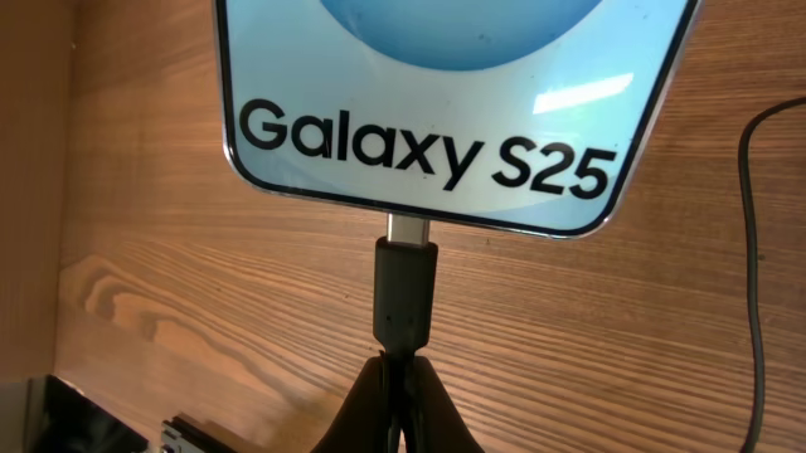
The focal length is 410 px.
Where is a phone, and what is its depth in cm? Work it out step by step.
Position in the image: (455, 111)
Edges: (224, 118), (655, 118)
Apparent size = 655 - 224 = 431 px
True size ≈ 7.0 cm
Distance = focal length × true size / apparent size = 410 × 7.0 / 431 = 6.7 cm
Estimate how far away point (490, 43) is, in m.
0.062
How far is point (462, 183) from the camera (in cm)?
7.2
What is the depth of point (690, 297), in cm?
25.5
